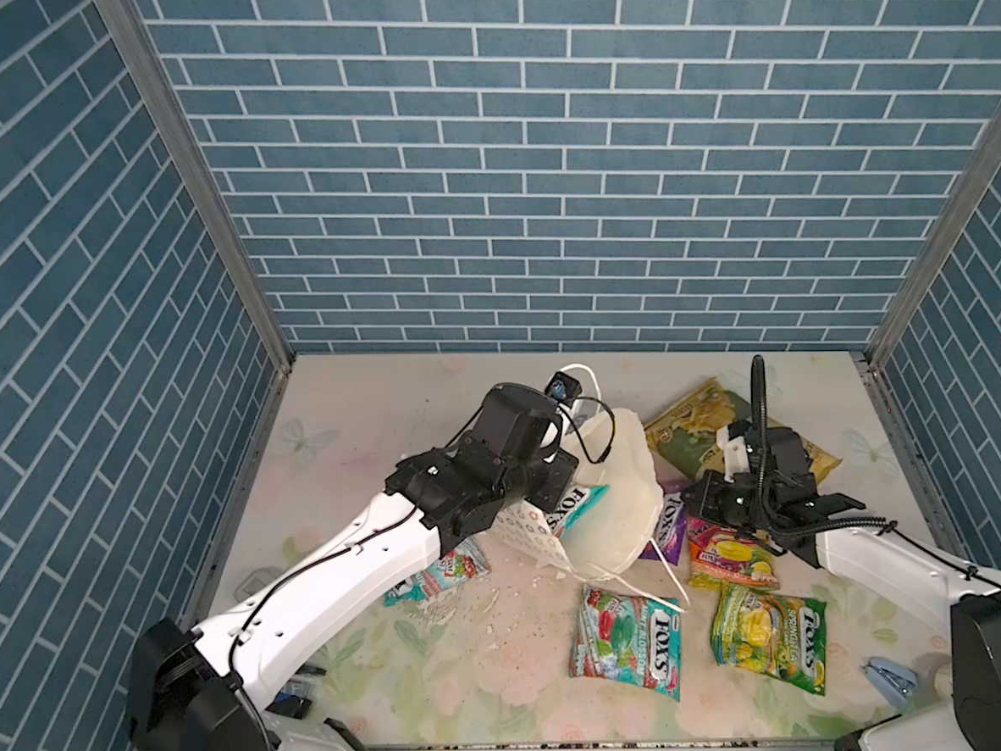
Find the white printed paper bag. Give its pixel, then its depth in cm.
(614, 542), 88.1 cm
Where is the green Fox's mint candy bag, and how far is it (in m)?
(467, 563), 0.927 m
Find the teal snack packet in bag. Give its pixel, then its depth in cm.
(630, 638), 84.5 cm
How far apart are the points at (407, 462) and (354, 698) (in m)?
0.462
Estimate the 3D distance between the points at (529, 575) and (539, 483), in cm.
32.0
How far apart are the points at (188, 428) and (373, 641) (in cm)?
43.7
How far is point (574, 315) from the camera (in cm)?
120.6
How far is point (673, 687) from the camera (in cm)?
82.5
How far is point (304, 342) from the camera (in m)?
1.255
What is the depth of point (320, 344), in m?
1.261
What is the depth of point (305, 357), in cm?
124.5
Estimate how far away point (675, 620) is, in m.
0.886
